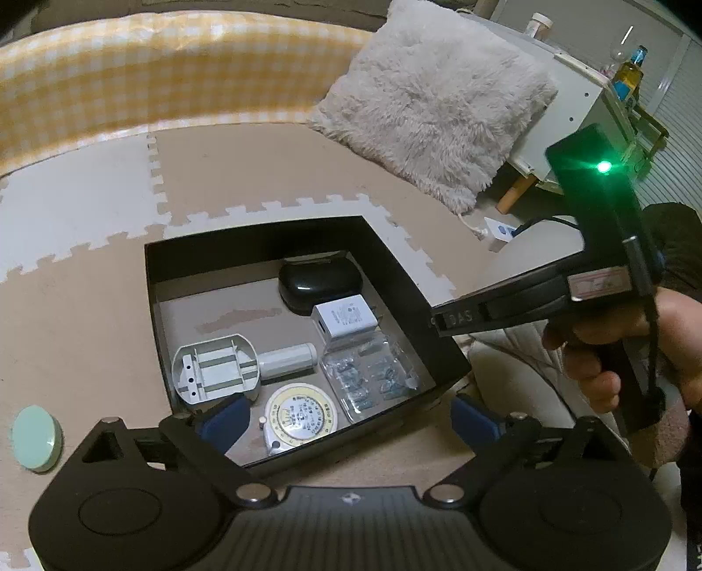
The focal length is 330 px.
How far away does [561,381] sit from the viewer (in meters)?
0.26

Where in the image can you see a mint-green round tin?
(35, 439)

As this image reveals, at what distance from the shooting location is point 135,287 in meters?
0.26

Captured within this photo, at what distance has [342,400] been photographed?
0.25 meters

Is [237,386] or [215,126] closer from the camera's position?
[237,386]

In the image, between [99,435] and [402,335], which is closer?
[99,435]

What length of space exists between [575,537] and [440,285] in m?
0.36

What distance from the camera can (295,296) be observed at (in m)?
0.28

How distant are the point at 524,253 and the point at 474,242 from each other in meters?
0.16

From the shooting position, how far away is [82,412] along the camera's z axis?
0.582 ft

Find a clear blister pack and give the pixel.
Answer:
(370, 373)

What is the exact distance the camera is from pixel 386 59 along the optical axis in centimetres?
43.8

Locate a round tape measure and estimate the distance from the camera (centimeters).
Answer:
[300, 415], 21.8 centimeters

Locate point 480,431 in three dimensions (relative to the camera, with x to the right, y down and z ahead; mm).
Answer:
(48, 41, 108)

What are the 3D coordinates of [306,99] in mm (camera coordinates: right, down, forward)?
(-87, -442, 544)

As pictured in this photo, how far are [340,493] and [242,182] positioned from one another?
1.402 ft

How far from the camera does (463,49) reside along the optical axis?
1.252 ft

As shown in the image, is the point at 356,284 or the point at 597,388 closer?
the point at 597,388

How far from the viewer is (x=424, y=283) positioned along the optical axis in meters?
0.38

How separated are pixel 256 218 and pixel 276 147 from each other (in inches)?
8.29
